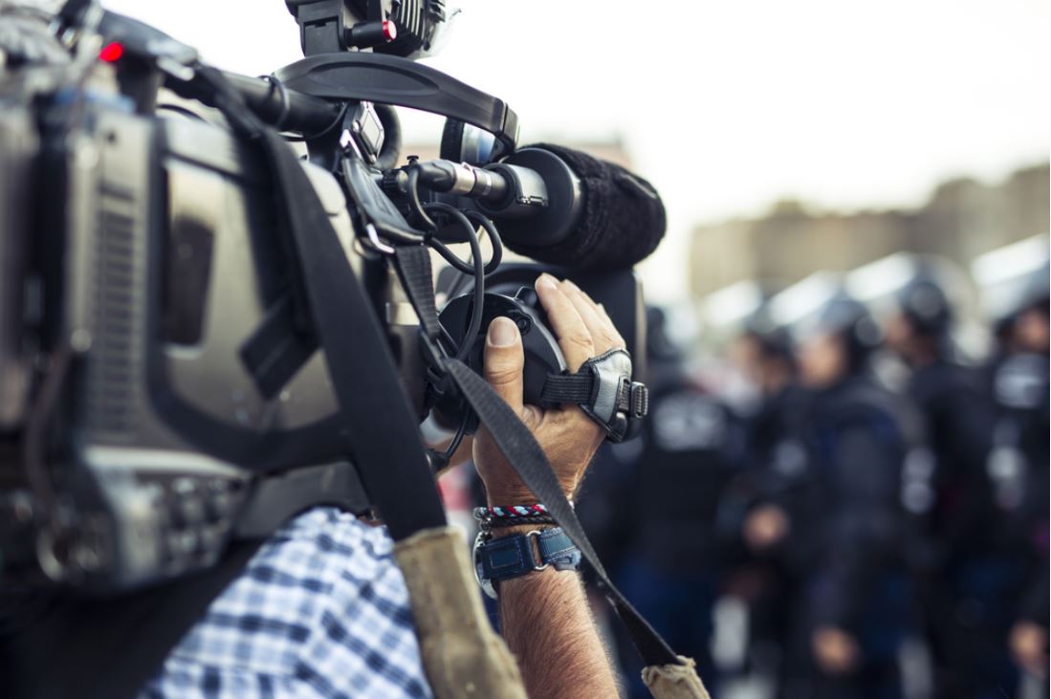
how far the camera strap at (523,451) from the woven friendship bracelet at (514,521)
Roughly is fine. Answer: approx. 145 mm
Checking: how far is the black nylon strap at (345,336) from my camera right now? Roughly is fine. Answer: approx. 874 mm
